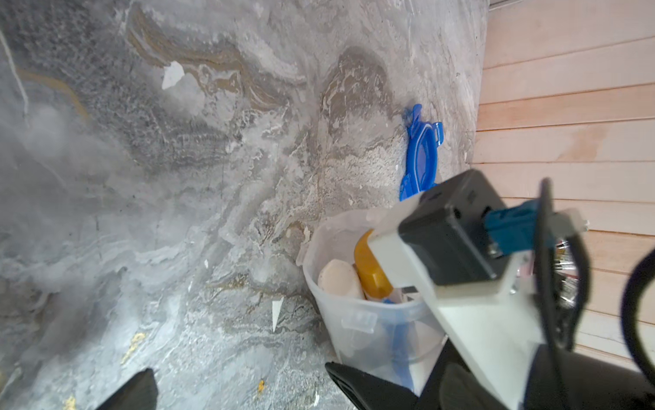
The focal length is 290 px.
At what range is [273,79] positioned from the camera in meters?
0.161

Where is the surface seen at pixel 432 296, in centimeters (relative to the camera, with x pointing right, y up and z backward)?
(4.2, -3.5, -12.3)

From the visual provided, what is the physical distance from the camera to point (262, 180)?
0.521ft

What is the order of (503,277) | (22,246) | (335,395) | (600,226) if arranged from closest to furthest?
(22,246) < (503,277) < (335,395) < (600,226)

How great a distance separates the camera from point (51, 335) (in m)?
0.087

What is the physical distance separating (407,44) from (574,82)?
1.531 ft

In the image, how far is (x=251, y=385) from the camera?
0.163m

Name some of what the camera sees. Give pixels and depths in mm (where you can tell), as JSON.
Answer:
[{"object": "blue lid", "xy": [421, 159], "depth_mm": 357}, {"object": "blue toothbrush", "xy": [403, 353]}, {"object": "clear container", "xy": [352, 344]}]

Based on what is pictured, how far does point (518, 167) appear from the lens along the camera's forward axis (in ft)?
2.071

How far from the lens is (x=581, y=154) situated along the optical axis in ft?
1.913

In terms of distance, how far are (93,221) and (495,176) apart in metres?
0.705

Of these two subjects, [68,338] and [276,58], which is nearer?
[68,338]

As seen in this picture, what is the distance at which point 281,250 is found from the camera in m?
0.176

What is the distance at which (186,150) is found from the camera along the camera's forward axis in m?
0.122

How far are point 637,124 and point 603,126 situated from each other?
39 mm

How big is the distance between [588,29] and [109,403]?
0.796m

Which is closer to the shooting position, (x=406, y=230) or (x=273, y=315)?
(x=406, y=230)

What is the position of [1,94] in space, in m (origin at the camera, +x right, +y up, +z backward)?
(-0.094, 0.030, -0.075)
